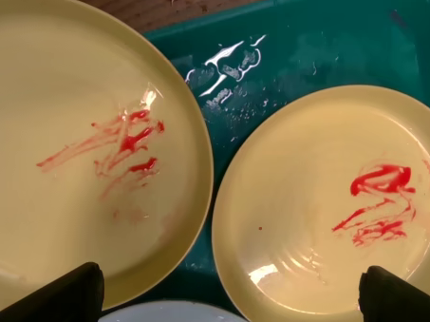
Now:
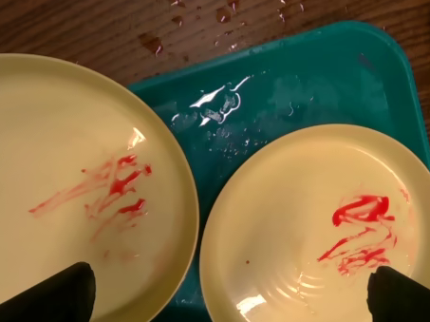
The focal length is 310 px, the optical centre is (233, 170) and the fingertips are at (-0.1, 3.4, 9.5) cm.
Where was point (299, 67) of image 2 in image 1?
[325, 23]
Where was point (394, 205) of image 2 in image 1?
[416, 177]
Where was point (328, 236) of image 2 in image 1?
[345, 206]
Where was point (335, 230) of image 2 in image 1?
[353, 199]
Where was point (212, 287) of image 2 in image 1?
[224, 253]
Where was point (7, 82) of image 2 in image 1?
[11, 23]
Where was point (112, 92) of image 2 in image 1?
[125, 39]
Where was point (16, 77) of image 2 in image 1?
[22, 17]
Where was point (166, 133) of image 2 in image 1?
[183, 88]
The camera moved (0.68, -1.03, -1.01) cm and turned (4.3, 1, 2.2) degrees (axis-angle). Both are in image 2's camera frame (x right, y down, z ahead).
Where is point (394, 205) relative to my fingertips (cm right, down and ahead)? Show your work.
Match in image 1: (416, 177)
Lens distortion: small
With the camera's turn undone = (416, 177) rotated by (-4.3, -1, -2.2) degrees = (410, 193)
Disparity in x = 410 − 394 = 16 px
Pixels from centre = 410 − 233 = 177 px
Depth = (focal length × move right − pixels from centre × move ahead) ÷ disparity = (310 × 0.68 − 177 × (-1.01)) ÷ 16 = (210.8 − (-178.77)) ÷ 16 = 389.57 ÷ 16 = 24.3 cm
Right of the camera = (x − centre x) × depth ÷ focal length = (394 − 233) × 24.3 ÷ 310 = 12.6 cm
Down from the camera = (y − centre y) × depth ÷ focal length = (205 − 170) × 24.3 ÷ 310 = 2.7 cm
From the fingertips = (right, down, depth) − fingertips = (12.6, 2.7, 24.3) − (-0.1, 3.4, 9.5) = (12.7, -0.7, 14.8) cm
Would the fingertips close on that exact spot? no
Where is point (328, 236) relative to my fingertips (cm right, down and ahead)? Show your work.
Match in image 1: (345, 206)
Lens distortion: small
With the camera's turn undone = (345, 206) rotated by (-4.3, -1, -2.2) degrees = (342, 225)
Disparity in x = 342 − 328 = 14 px
Pixels from centre = 342 − 233 = 109 px
Depth = (focal length × move right − pixels from centre × move ahead) ÷ disparity = (310 × 0.68 − 109 × (-1.01)) ÷ 14 = (210.8 − (-110.09)) ÷ 14 = 320.89 ÷ 14 = 22.9 cm
Right of the camera = (x − centre x) × depth ÷ focal length = (328 − 233) × 22.9 ÷ 310 = 7.0 cm
Down from the camera = (y − centre y) × depth ÷ focal length = (236 − 170) × 22.9 ÷ 310 = 4.9 cm
From the fingertips = (right, down, depth) − fingertips = (7.0, 4.9, 22.9) − (-0.1, 3.4, 9.5) = (7.1, 1.5, 13.4) cm
Would the fingertips close on that exact spot? no
